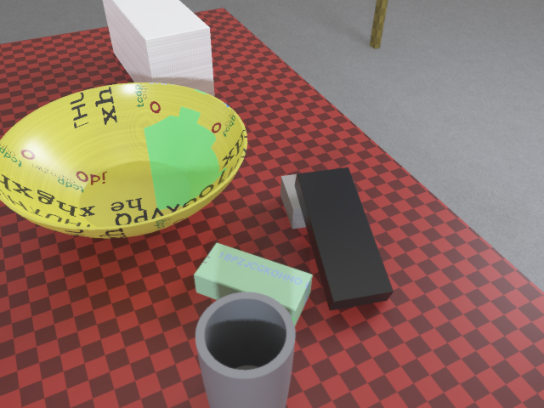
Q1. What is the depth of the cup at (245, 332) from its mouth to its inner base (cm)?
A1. 6.7

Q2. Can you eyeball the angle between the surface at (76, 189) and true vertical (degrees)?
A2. 51

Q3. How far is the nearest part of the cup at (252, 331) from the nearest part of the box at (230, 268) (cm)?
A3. 3.1

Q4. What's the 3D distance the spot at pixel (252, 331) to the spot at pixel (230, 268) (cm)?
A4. 6.8

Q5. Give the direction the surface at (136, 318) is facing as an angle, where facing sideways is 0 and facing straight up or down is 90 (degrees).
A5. 90

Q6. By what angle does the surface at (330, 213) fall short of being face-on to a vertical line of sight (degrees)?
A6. 15

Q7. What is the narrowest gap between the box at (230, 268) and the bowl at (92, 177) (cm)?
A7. 2.7

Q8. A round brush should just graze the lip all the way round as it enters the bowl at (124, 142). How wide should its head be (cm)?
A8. 19.2

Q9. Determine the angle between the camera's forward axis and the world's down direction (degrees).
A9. 48

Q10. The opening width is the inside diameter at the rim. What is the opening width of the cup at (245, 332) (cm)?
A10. 4.2

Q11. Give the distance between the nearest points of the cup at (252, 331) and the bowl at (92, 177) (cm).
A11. 8.3

